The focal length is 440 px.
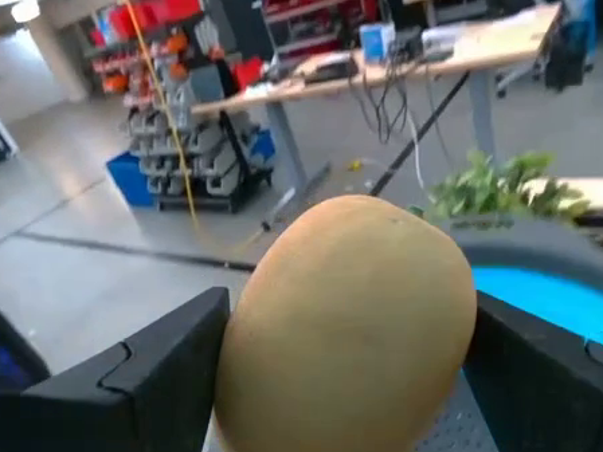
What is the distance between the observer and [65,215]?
3.931 metres

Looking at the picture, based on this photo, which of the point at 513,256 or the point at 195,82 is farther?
the point at 195,82

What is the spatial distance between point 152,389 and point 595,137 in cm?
286.0

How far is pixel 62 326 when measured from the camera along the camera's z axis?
93.24 inches

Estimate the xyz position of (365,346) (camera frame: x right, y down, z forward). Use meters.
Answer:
(0.011, 0.020, 0.073)

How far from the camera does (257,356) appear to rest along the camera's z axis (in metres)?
0.078

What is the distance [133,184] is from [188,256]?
121.8 centimetres

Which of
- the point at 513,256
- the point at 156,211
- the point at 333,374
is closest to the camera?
the point at 333,374

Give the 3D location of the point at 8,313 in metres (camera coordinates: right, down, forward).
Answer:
(-1.829, 0.546, 2.689)

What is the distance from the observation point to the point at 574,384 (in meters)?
0.064

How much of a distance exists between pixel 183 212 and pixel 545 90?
2743mm

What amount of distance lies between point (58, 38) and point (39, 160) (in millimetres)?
1500

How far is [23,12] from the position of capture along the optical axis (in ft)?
16.809

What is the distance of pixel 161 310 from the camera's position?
87.56 inches

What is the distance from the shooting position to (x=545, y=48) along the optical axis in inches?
61.86

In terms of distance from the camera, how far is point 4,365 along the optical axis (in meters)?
1.860

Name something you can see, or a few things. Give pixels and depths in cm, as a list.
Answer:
- dull olive-tan oval fruit (347, 331): 7.3 cm

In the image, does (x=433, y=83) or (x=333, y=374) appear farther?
(x=433, y=83)
